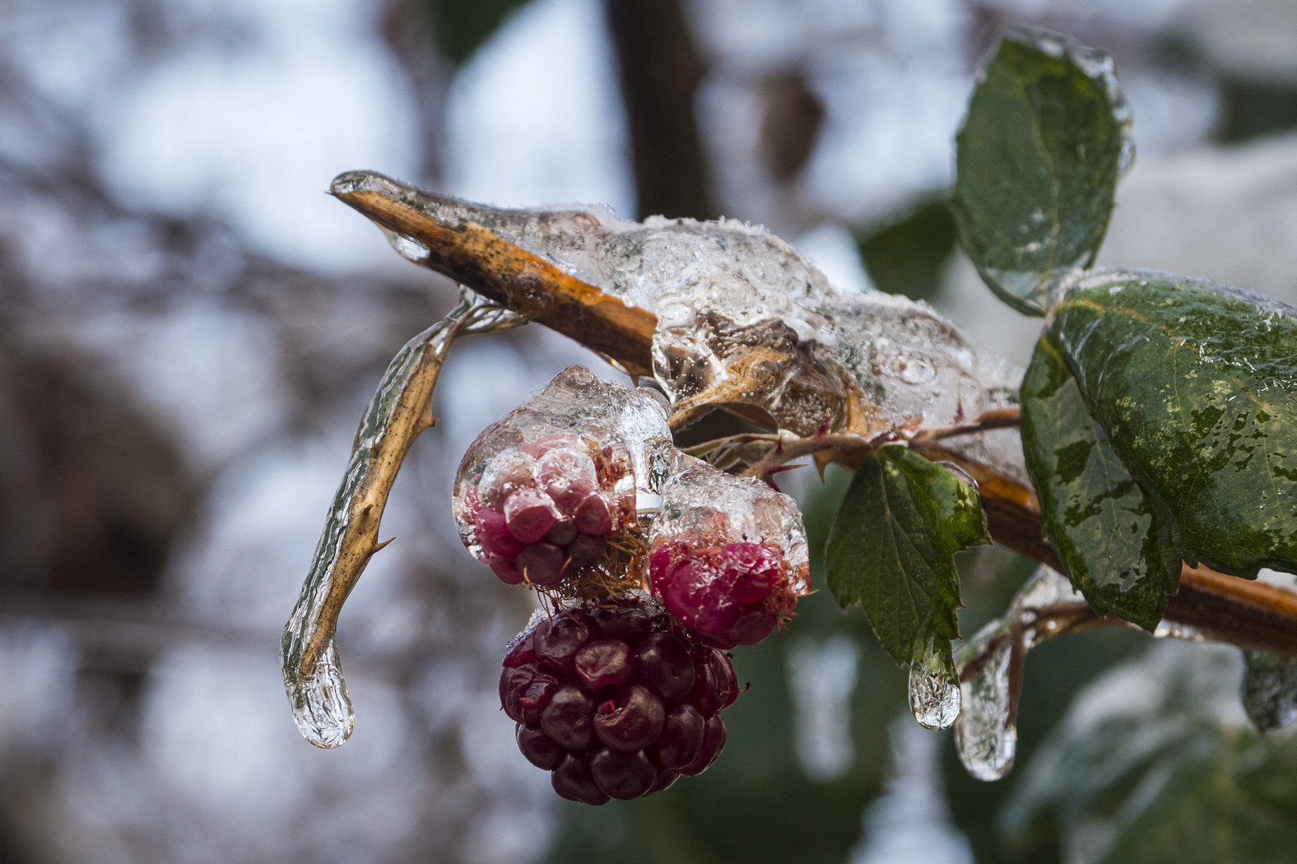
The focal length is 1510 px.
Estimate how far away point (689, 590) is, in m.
0.108
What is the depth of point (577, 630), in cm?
11.6
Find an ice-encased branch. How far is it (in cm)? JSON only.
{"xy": [363, 513], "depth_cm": 10.3}
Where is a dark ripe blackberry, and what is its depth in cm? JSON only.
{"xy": [615, 699], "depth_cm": 11.3}
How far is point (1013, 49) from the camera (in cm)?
14.6
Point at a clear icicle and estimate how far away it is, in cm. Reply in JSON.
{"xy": [1005, 672], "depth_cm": 13.8}
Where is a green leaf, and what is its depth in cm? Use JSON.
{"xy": [1265, 429], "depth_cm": 10.0}
